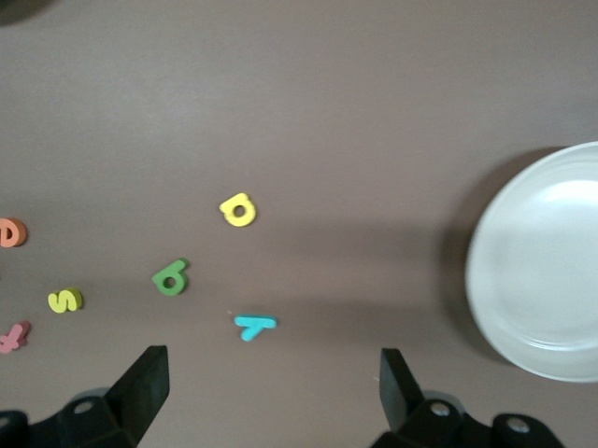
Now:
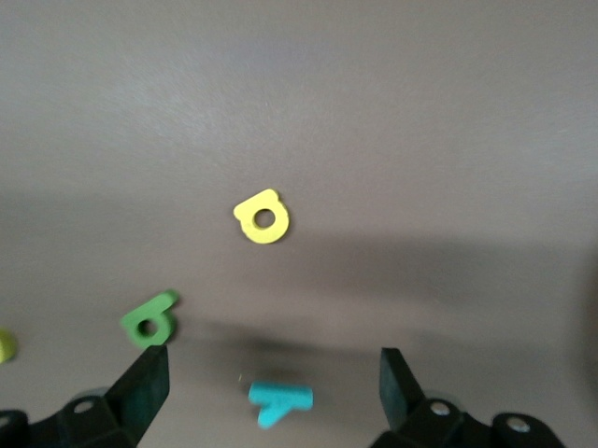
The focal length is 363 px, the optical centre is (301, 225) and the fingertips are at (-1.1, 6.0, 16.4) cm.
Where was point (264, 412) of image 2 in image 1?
[245, 331]
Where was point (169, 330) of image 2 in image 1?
[183, 283]
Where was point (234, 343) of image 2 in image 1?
[225, 290]
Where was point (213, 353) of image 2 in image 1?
[212, 296]
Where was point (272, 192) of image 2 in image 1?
[244, 195]
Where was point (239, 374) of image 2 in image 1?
[229, 309]
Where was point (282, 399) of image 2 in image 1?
[257, 323]
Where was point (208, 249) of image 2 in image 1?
[204, 231]
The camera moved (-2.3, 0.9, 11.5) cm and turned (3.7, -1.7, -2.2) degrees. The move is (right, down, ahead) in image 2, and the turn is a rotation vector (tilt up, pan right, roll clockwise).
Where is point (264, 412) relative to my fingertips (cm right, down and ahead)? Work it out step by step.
Same point in image 1: (245, 331)
Lens distortion: small
With the camera's turn undone = (245, 331) rotated by (-3.7, 1.7, 2.2) degrees = (250, 354)
Parallax in y = 354 - 412 = -58 px
Pixels from centre = 354 - 225 = 129 px
Depth = (focal length × move down - pixels from centre × move ahead) / parallax = (363 × 0.9 - 129 × 11.5) / (-58) = (326.7 - 1483.5) / (-58) = -1156.8 / (-58) = 19.9 cm
Right of the camera = (x - centre x) × depth / focal length = (264 - 301) × 19.9 / 363 = -2.0 cm
Down from the camera = (y - centre y) × depth / focal length = (412 - 225) × 19.9 / 363 = 10.3 cm
Offset = (right, down, depth) - fingertips = (-2.0, 10.3, 19.9) - (-1.1, 6.0, 16.4) = (-0.9, 4.3, 3.5) cm
Would closing now pinch that exact spot? no
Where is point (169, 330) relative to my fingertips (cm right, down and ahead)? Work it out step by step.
Same point in image 1: (183, 283)
Lens distortion: small
With the camera's turn undone = (183, 283) rotated by (-3.7, 1.7, 2.2) degrees = (191, 302)
Parallax in y = 302 - 330 = -28 px
Pixels from centre = 302 - 225 = 77 px
Depth = (focal length × move down - pixels from centre × move ahead) / parallax = (363 × 0.9 - 77 × 11.5) / (-28) = (326.7 - 885.5) / (-28) = -558.8 / (-28) = 20.0 cm
Right of the camera = (x - centre x) × depth / focal length = (169 - 301) × 20.0 / 363 = -7.3 cm
Down from the camera = (y - centre y) × depth / focal length = (330 - 225) × 20.0 / 363 = 5.8 cm
Offset = (right, down, depth) - fingertips = (-7.3, 5.8, 20.0) - (-1.1, 6.0, 16.4) = (-6.2, -0.2, 3.6) cm
Would closing now pinch that exact spot? no
